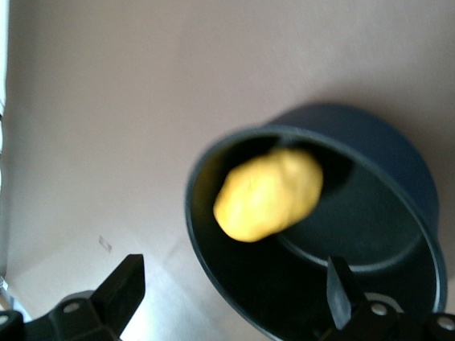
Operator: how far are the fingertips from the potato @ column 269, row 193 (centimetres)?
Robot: 5.8 centimetres.
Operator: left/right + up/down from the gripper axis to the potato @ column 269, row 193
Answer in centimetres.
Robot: You'd move 1.8 centimetres right and 2.4 centimetres up.
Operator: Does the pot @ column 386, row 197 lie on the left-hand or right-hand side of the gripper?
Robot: I'd say right.
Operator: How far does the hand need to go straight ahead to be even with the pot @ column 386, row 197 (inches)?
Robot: Around 2.8 inches to go.
